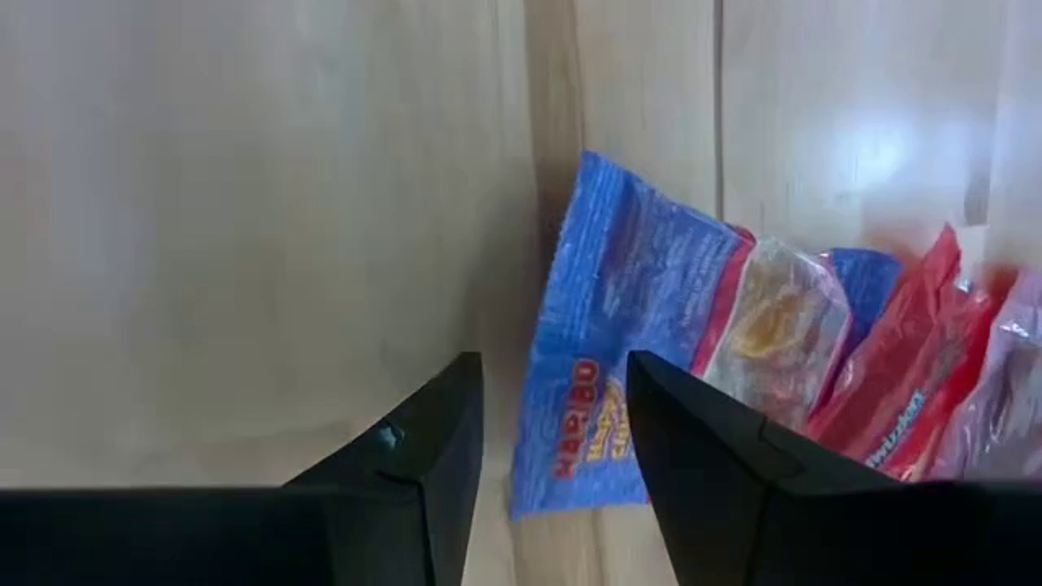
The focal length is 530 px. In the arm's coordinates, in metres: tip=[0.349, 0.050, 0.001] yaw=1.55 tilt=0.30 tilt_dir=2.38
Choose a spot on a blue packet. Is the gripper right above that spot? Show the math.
Blue packet: at (627, 308)
Going straight down, the gripper lands at: (569, 380)
Gap right in the image ~ 0.013 m
Gap up in the image ~ 0.015 m
Image right, in the arm's axes = (cos(yaw), sin(yaw)) = (cos(1.55), sin(1.55)) = (0.021, 1.000)
Image up, in the arm's axes = (-sin(yaw), cos(yaw)) = (-1.000, 0.021)
Move = gap right * image right + gap up * image up = 0.013 * (0.021, 1.000) + 0.015 * (-1.000, 0.021) = (-0.015, 0.013) m
Target = tip + move = (0.349, 0.050) + (-0.015, 0.013) = (0.334, 0.063) m
Length of the move = sqrt((-0.015)**2 + 0.013**2) = 0.01985 m
Lined up (within 0.02 m)? 0.01985 < 0.02, so yes
